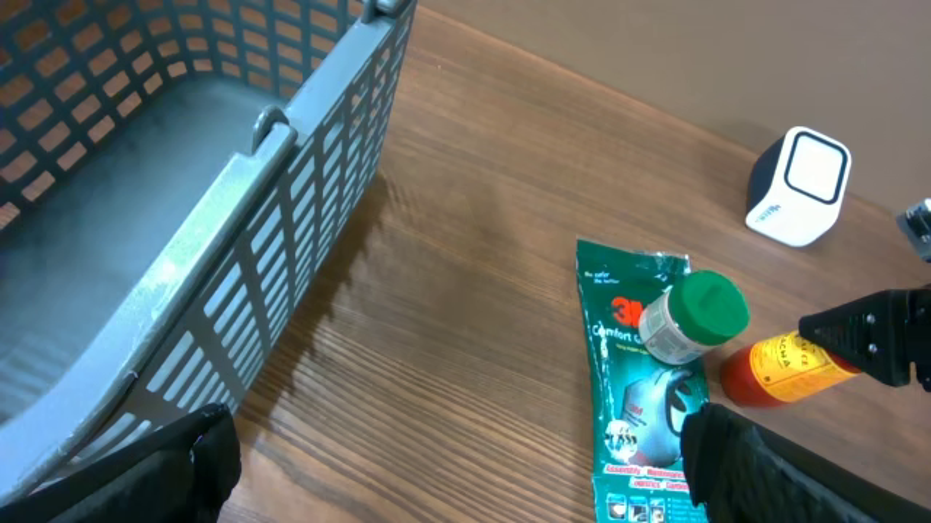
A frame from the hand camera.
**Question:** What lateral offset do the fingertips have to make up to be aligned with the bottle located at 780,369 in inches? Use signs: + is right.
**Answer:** 11.2

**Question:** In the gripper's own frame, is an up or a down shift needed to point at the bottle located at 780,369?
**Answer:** down

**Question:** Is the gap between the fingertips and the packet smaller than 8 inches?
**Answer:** no

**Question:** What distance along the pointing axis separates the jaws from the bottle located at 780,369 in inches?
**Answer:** 10.6

